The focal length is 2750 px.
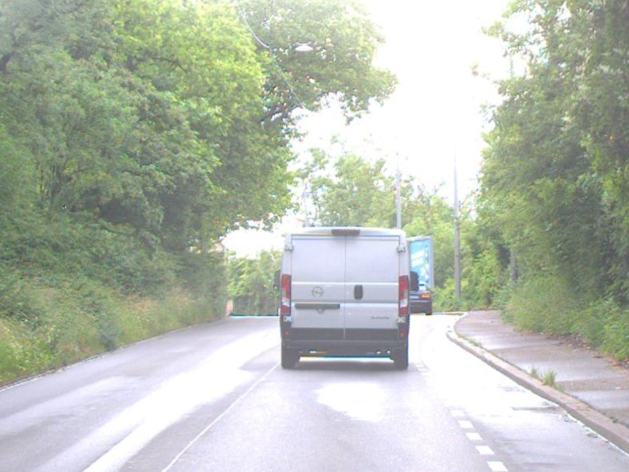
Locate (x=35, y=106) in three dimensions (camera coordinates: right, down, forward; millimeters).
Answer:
(-5760, -2649, 57176)

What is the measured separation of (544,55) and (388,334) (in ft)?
28.4

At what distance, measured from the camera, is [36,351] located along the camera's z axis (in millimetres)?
44787

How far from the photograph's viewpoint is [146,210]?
76792 millimetres

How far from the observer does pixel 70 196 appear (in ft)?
220

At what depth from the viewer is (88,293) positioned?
61.6 metres

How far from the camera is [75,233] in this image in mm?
63973

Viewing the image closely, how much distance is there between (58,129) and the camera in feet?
207

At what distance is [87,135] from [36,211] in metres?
11.2

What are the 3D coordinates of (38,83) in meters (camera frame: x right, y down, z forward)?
(-5.84, -3.19, 58.33)

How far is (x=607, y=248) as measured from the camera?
53982 millimetres

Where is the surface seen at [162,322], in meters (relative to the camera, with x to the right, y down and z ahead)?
(-3.93, 2.22, 71.43)

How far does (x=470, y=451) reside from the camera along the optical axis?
78.0 feet

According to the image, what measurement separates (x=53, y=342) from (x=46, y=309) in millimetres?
4741

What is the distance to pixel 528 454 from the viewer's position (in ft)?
76.4
